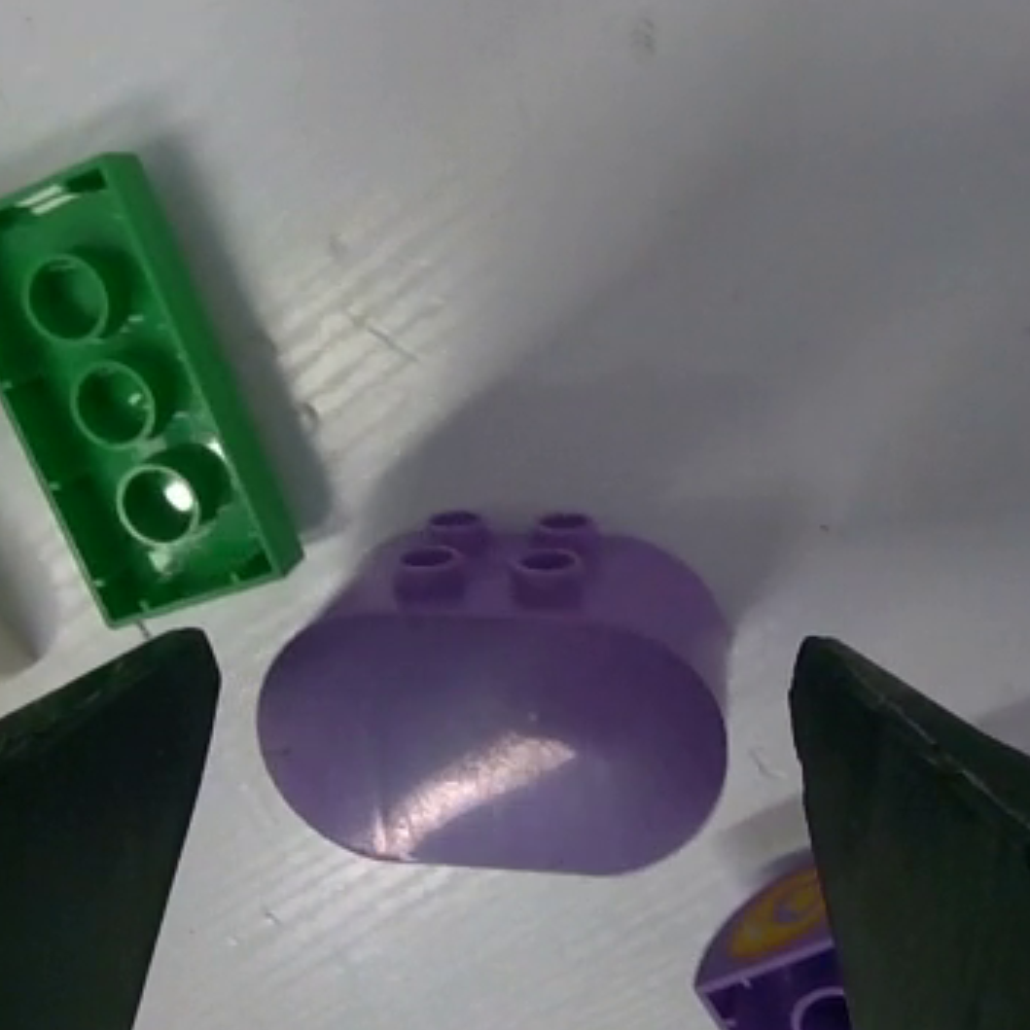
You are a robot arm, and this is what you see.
The span of the purple lego @ (x=500, y=701) from edge to edge is 6 centimetres.
Relative to the camera, the purple lego @ (x=500, y=701) sits at a depth of 14 centimetres.
